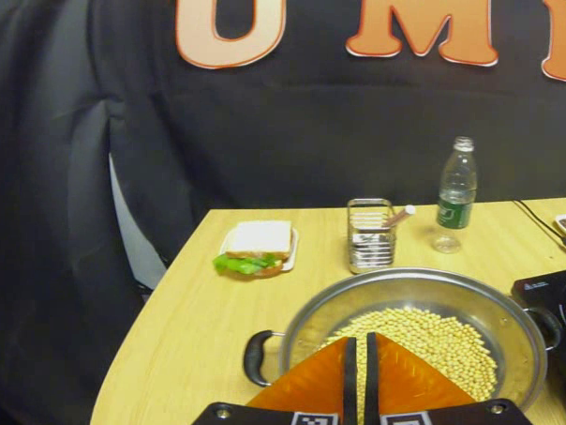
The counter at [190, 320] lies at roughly 413 mm from the camera.
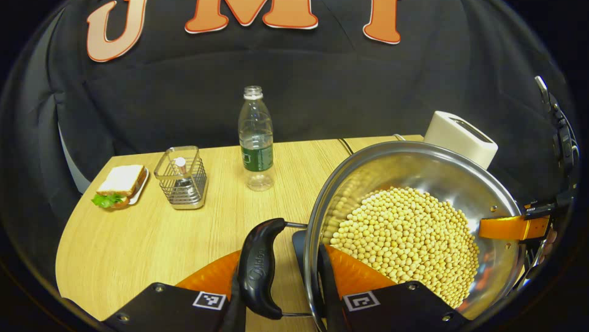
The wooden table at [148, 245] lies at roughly 257 mm from the camera.
